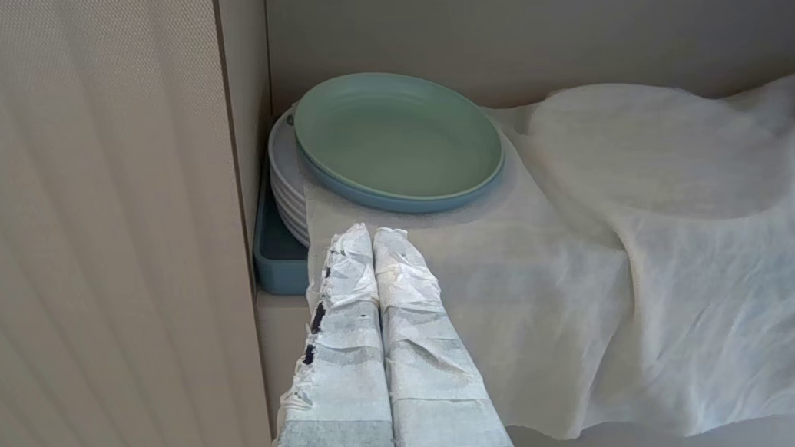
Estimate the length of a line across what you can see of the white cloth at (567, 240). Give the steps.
Physical size: about 38.0 cm
Edge pixels: (560, 92), (578, 434)
Size in the image = sqrt((578 - 560)^2 + (434 - 92)^2) = 342 px
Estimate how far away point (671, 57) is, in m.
0.627
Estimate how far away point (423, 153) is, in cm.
47.1
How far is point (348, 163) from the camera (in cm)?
44.4
